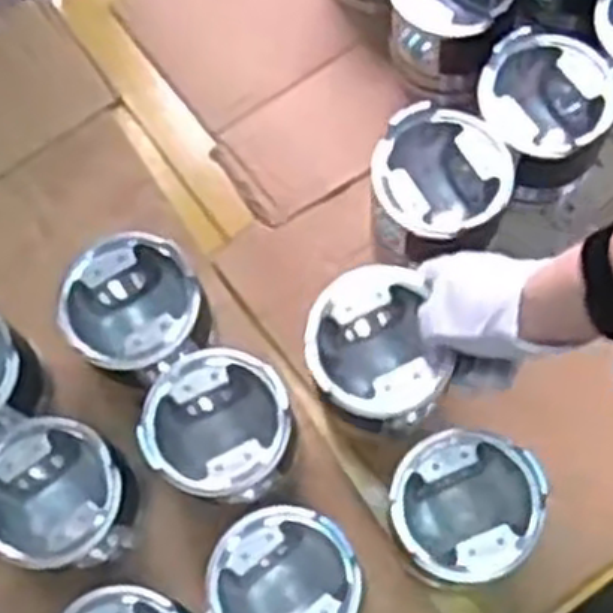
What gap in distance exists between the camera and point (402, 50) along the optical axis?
0.846m

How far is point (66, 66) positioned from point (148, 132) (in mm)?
97

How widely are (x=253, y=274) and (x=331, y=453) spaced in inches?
6.18

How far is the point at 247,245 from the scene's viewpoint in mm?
851

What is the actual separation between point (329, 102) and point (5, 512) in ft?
1.383

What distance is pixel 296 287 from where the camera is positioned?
2.702 feet

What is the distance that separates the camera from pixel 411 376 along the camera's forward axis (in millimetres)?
677

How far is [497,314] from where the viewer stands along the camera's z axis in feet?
1.952

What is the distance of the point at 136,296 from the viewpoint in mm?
788

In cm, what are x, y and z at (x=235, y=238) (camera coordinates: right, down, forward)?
(-5.7, -5.4, 85.4)

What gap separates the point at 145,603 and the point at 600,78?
499 mm

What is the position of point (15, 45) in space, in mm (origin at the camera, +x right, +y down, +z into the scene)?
(-248, -222, 922)

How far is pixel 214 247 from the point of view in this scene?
85.8 cm

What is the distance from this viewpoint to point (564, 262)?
0.570 metres

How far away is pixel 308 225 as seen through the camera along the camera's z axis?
853 mm

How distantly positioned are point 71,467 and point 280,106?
351 millimetres

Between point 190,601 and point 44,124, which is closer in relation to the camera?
point 190,601

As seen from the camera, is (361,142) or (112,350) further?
(361,142)

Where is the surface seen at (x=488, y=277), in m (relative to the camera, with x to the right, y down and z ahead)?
(0.108, -0.017, 0.627)

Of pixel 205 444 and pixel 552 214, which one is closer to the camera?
pixel 205 444

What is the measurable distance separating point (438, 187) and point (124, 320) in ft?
0.842
